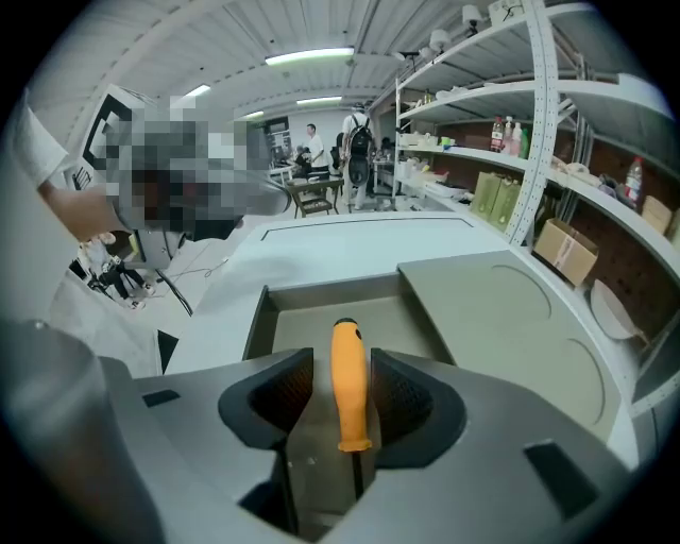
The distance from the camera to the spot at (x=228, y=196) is 10 cm.
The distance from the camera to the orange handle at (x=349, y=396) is 9 cm.
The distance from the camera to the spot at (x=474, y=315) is 10 cm.
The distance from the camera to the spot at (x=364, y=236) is 31 cm.
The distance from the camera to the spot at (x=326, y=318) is 16 cm.
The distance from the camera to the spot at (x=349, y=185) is 255 cm.
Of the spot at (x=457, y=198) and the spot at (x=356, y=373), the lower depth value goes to the spot at (x=356, y=373).
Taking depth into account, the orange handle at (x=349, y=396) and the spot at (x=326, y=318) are 8 cm apart.
